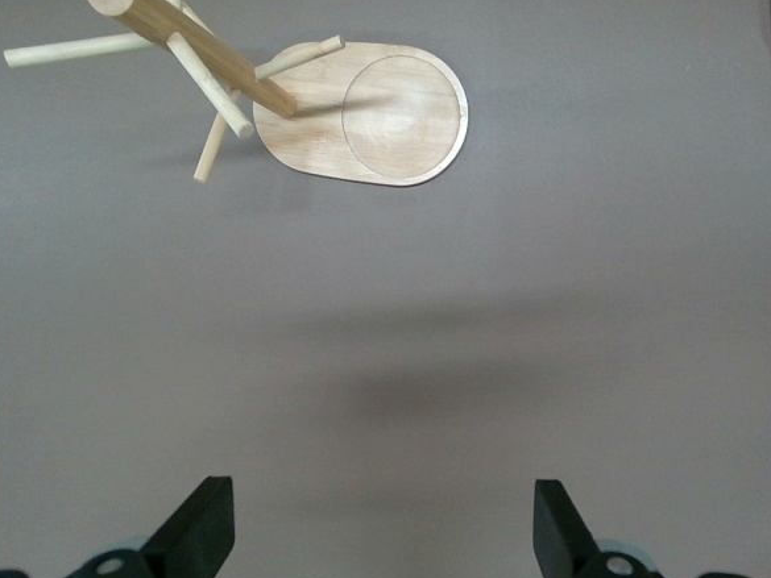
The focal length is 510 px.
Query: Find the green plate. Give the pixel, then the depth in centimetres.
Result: no green plate in this image
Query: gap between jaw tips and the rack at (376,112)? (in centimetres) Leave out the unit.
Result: 43.2
